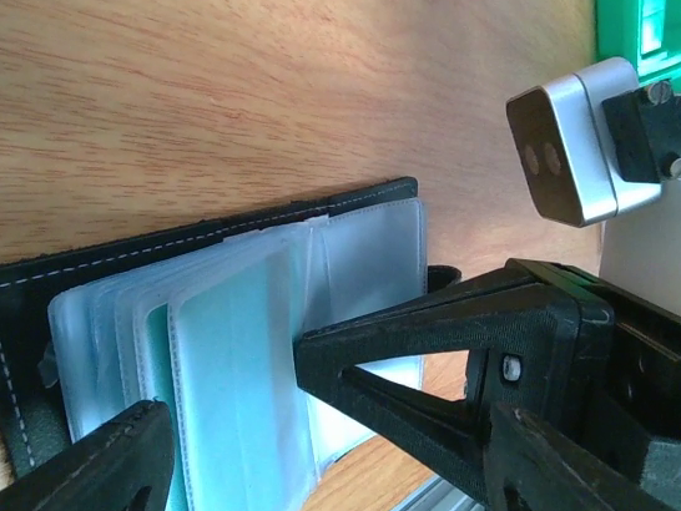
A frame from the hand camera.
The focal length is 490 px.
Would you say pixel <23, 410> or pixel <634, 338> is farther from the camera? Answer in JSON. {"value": "pixel <634, 338>"}
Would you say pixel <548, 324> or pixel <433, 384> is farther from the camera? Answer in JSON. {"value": "pixel <433, 384>"}
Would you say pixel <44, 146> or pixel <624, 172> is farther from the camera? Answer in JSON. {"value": "pixel <624, 172>"}
